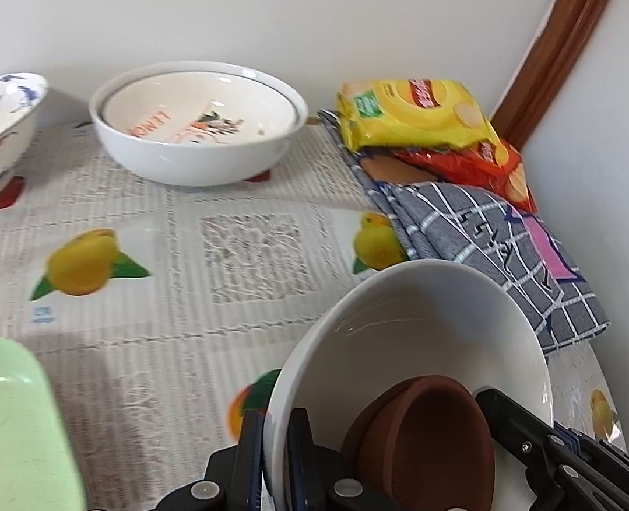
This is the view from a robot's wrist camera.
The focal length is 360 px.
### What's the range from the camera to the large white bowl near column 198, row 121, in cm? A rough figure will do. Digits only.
36

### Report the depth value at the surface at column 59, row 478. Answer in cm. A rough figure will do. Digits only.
12

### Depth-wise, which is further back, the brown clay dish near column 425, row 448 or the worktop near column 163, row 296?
worktop

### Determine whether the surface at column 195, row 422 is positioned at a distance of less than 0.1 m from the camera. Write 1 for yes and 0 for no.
0

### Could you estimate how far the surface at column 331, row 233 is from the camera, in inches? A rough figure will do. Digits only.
12

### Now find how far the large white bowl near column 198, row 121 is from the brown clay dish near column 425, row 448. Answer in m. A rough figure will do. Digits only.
0.37

